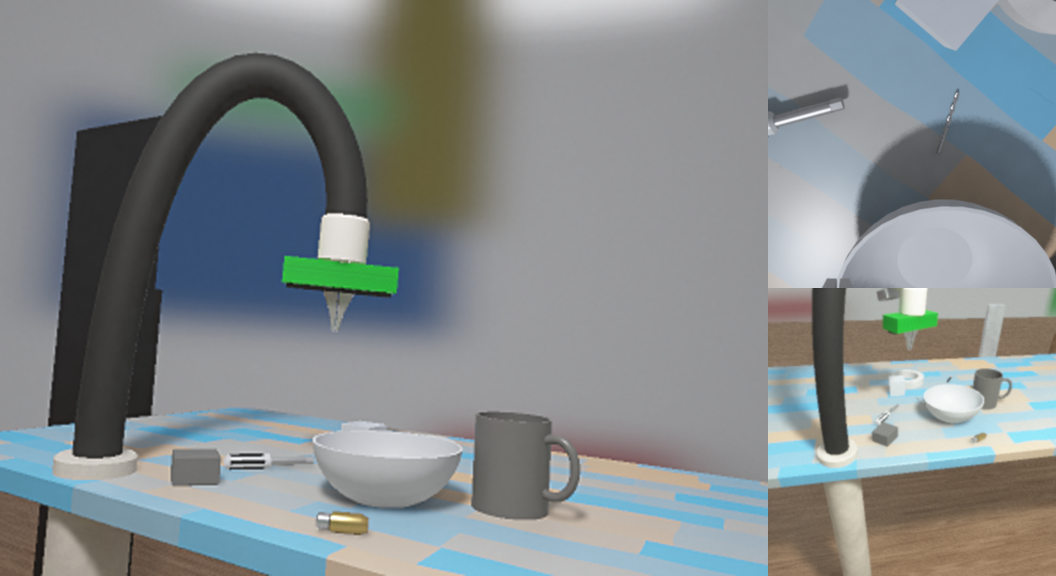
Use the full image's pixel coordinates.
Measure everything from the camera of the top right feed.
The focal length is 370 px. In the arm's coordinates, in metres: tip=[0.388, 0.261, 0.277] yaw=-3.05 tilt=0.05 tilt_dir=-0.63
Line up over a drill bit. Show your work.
Drill bit: at (947, 124)
Where the gripper would land: (865, 135)
Gap right in the image ≈ 0.066 m
Gap up in the image ≈ 0.011 m
Image right, in the arm's axes = (cos(yaw), sin(yaw)) = (cos(-3.05), sin(-3.05)) = (-0.996, -0.091)
Image up, in the arm's axes = (-sin(yaw), cos(yaw)) = (0.091, -0.996)
Move = gap right × image right + gap up × image up = 0.066 × (-0.996, -0.091) + 0.011 × (0.091, -0.996) = (-0.065, -0.017) m
New position = tip + move = (0.388, 0.261) + (-0.065, -0.017) = (0.323, 0.244) m
Distance to move = √((-0.065)² + (-0.017)²) = 0.067 m
Lined up to begin with (within 0.02 m)? 0.067 ≥ 0.02, so no
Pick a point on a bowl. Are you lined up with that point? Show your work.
Bowl: at (950, 269)
Where the gripper would land: (865, 135)
Gap right in the image ≈ 0.078 m
Gap up in the image ≈ -0.123 m
Image right, in the arm's axes = (cos(yaw), sin(yaw)) = (cos(-3.05), sin(-3.05)) = (-0.996, -0.091)
Image up, in the arm's axes = (-sin(yaw), cos(yaw)) = (0.091, -0.996)
Move = gap right × image right + gap up × image up = 0.078 × (-0.996, -0.091) + (-0.123) × (0.091, -0.996) = (-0.089, 0.115) m
New position = tip + move = (0.388, 0.261) + (-0.089, 0.115) = (0.299, 0.376) m
Distance to move = √((-0.089)² + 0.115²) = 0.145 m
Lined up (within 0.02 m)? 0.145 ≥ 0.02, so no
